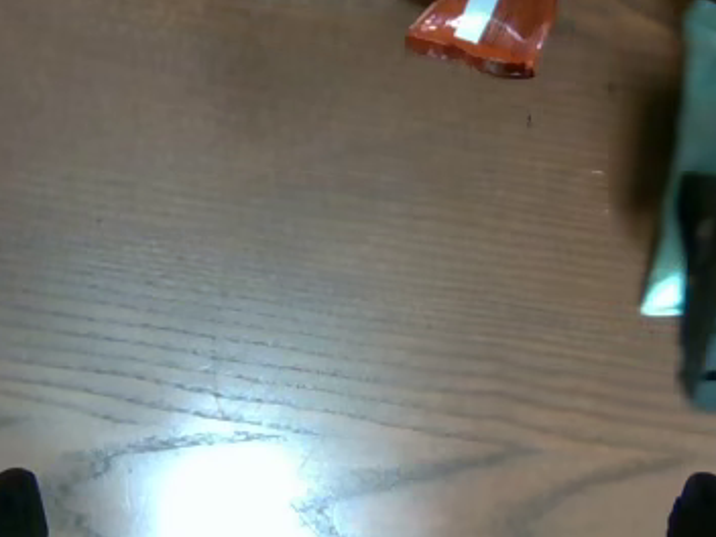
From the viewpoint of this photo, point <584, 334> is 11.6 inches away.
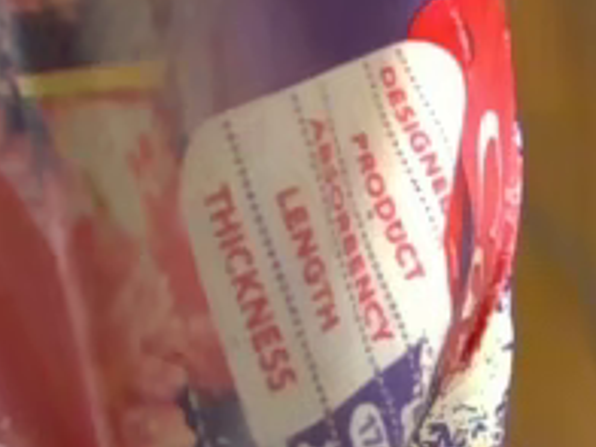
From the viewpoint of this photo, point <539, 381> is 6.8 inches away.
